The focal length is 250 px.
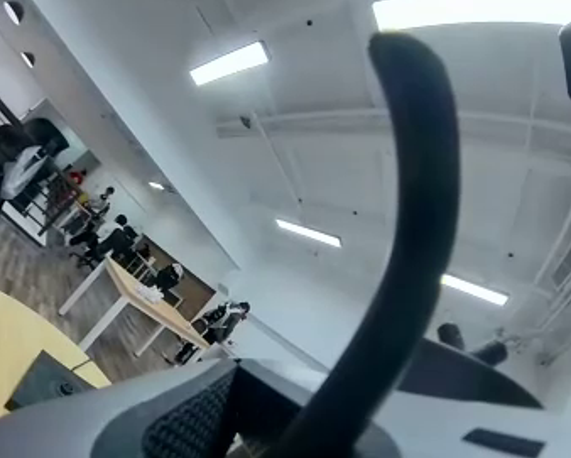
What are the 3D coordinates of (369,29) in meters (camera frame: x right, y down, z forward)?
(0.889, -1.926, 2.145)

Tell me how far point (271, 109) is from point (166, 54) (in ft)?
6.63

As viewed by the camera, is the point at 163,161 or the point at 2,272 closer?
the point at 2,272

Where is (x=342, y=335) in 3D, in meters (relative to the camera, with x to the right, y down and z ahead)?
(1.046, 1.880, 4.398)

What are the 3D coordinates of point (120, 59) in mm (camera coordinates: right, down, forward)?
(-2367, -2619, 2920)

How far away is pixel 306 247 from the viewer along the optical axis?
18.528 feet

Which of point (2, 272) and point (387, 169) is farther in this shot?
point (387, 169)

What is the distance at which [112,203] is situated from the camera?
16.414 feet

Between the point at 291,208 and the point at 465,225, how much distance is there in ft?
9.75

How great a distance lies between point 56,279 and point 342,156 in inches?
162.50

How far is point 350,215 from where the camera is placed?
4.17 metres

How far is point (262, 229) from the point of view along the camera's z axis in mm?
6126

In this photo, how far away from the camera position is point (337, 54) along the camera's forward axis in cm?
251.9

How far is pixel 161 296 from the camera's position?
2270mm

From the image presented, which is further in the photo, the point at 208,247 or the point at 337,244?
the point at 208,247

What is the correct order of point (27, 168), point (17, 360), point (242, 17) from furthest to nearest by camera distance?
point (242, 17)
point (27, 168)
point (17, 360)

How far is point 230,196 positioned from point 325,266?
2473 mm

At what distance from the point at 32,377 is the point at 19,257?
2952 millimetres

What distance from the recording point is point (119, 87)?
3.02m

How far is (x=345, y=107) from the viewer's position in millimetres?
2944

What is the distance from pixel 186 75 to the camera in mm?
3774

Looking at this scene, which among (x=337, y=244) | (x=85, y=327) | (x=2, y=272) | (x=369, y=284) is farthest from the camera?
(x=369, y=284)

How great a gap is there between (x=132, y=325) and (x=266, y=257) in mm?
3344
